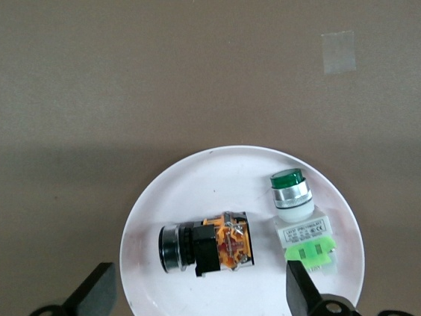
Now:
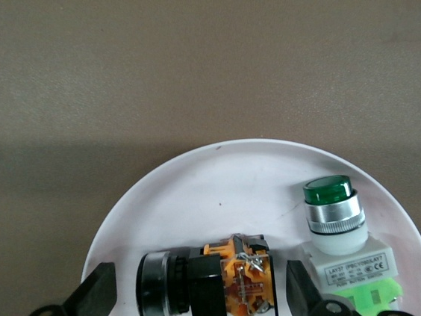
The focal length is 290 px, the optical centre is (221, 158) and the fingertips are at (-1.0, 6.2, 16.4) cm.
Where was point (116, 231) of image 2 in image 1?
[141, 212]
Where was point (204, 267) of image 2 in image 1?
[203, 233]
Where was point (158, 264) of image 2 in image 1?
[172, 233]
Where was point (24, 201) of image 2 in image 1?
[76, 193]
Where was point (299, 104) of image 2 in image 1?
[267, 119]
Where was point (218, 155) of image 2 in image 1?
[211, 156]
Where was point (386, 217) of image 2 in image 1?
[330, 197]
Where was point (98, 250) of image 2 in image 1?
[130, 226]
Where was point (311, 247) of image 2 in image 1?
[277, 219]
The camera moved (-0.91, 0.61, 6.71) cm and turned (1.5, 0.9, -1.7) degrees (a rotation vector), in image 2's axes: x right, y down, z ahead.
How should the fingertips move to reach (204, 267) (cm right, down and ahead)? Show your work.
In image 1: (203, 233)
Lens distortion: small
Without the rotation = (203, 233) rotated by (-1.5, -0.9, 1.7) degrees = (196, 241)
Parallax in y = 241 − 267 = -26 px
Pixels from centre = 241 − 158 = 83 px
Depth = (focal length × move down − pixels from centre × move ahead) ÷ parallax = (290 × 0.61 − 83 × 6.71) ÷ (-26) = (176.9 − 556.93) ÷ (-26) = -380.03 ÷ (-26) = 14.6 cm
Right of the camera = (x − centre x) × depth ÷ focal length = (204 − 221) × 14.6 ÷ 290 = -0.9 cm
Down from the camera = (y − centre y) × depth ÷ focal length = (267 − 158) × 14.6 ÷ 290 = 5.5 cm
Offset = (right, down, depth) − fingertips = (-0.9, 5.5, 14.6) − (-1.0, 6.2, 16.4) = (0.1, -0.7, -1.8) cm
Would the fingertips close on that exact spot? yes
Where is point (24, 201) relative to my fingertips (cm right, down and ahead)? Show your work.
In image 1: (76, 193)
Lens distortion: small
Without the rotation = (76, 193) rotated by (-1.5, -0.9, 1.7) degrees = (69, 197)
Parallax in x = 69 − 24 = 45 px
Pixels from centre = 69 − 221 = -152 px
Depth = (focal length × move right − pixels from centre × move ahead) ÷ parallax = (290 × (-0.91) − (-152) × 6.71) ÷ 45 = (-263.9 − (-1019.92)) ÷ 45 = 756.02 ÷ 45 = 16.8 cm
Right of the camera = (x − centre x) × depth ÷ focal length = (24 − 221) × 16.8 ÷ 290 = -11.4 cm
Down from the camera = (y − centre y) × depth ÷ focal length = (201 − 158) × 16.8 ÷ 290 = 2.5 cm
Offset = (right, down, depth) − fingertips = (-11.4, 2.5, 16.8) − (-1.0, 6.2, 16.4) = (-10.4, -3.7, 0.4) cm
Would the fingertips close on that exact spot? no
